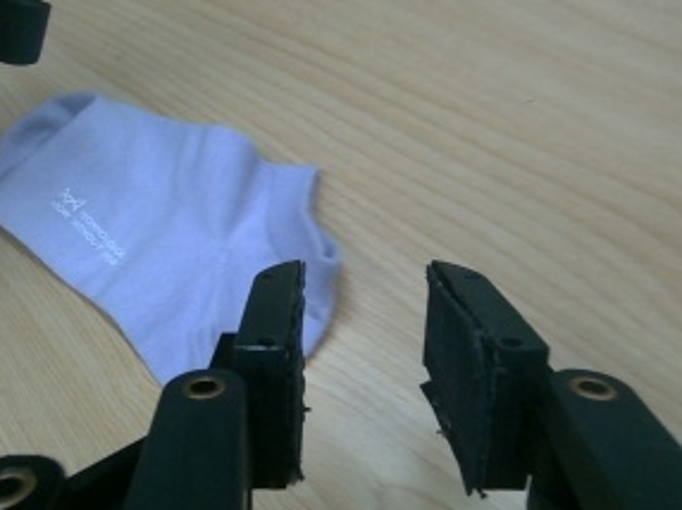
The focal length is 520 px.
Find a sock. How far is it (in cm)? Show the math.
Position in the image: (141, 196)
Endpoints: (98, 305), (252, 146)
Apparent span = √((252 - 98)² + (305 - 146)²) = 221 px
Real span ≈ 8.0 cm
Distance from the camera = focal length · real span / apparent span = 520 · 8.0 / 221 = 18.8 cm
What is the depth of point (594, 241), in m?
0.17
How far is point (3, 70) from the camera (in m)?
0.28
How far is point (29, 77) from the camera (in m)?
0.28
